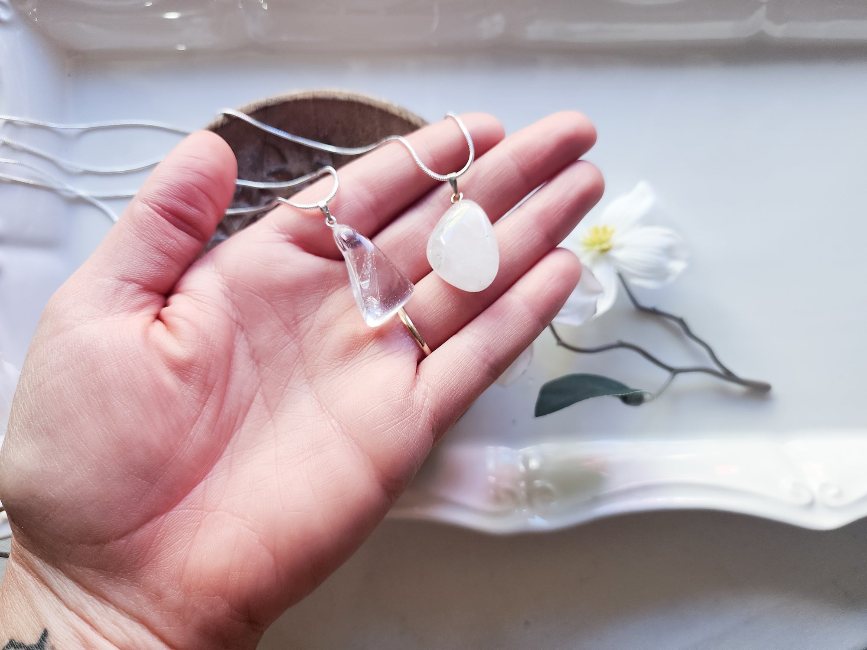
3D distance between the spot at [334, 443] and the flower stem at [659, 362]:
9.6 cm
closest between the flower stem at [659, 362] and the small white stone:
the small white stone
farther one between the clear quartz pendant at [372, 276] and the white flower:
the white flower
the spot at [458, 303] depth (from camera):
19.6 cm
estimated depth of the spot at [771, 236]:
23.8 cm
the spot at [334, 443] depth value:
18.3 cm
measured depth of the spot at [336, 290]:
20.0 cm
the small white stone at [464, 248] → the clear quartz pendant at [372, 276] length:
2.3 cm
